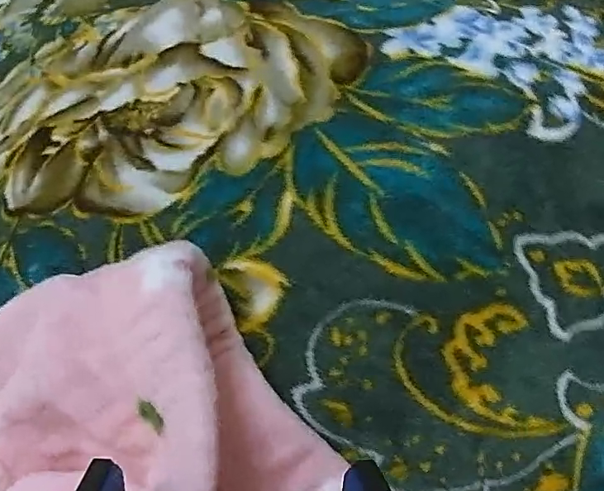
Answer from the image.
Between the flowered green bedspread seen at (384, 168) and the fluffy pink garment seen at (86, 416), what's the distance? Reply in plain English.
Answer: Around 0.16 m, point to point.
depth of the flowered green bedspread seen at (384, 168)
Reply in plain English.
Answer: I'd estimate 0.23 m.
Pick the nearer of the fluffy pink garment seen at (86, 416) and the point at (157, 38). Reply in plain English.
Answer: The fluffy pink garment seen at (86, 416) is nearer the lens.
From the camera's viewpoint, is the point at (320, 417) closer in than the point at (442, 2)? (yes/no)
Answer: Yes
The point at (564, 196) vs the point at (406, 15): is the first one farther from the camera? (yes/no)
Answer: No
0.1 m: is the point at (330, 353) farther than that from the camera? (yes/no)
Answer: Yes
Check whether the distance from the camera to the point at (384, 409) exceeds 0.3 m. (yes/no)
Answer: No
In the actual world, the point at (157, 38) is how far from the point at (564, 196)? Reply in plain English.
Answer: ~0.25 m
